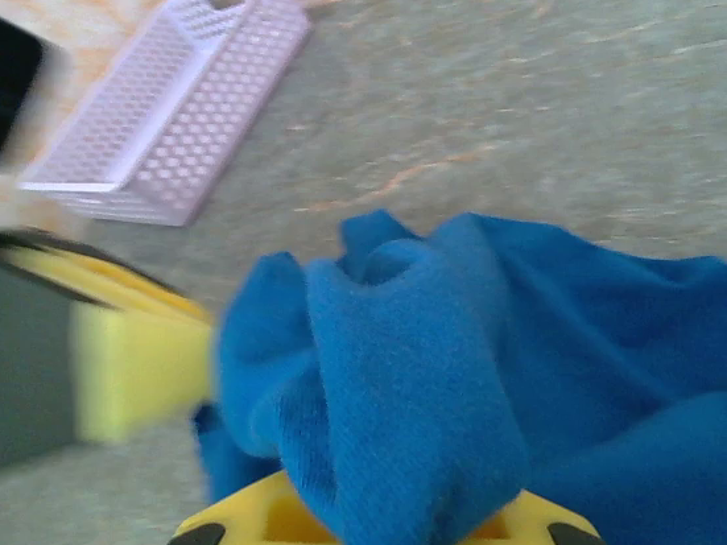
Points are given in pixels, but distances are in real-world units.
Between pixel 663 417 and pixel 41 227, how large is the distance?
73.3 cm

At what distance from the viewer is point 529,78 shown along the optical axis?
0.40 meters

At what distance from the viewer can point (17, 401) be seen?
0.13m

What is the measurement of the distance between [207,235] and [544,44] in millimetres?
353

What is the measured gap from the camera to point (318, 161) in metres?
0.49

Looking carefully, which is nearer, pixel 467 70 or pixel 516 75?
pixel 516 75

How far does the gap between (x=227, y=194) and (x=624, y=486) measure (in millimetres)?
449

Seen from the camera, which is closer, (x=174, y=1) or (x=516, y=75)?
(x=516, y=75)

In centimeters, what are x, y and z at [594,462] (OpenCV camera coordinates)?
(9.4, 7.7, 20.5)

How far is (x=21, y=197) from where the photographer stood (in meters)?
0.66

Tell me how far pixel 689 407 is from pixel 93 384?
0.22 meters

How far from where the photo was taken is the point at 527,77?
1.327 feet

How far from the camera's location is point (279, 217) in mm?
474

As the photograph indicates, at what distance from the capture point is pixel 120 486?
1.301 ft

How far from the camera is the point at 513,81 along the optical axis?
0.41 m

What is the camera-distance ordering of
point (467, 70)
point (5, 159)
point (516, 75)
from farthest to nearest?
point (467, 70)
point (516, 75)
point (5, 159)

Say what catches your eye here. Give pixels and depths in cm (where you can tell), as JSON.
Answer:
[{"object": "basket", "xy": [174, 107], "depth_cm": 51.0}, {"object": "t-shirt", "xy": [405, 397]}]

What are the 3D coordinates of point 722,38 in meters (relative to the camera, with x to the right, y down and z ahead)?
(0.238, -0.155, 0.330)
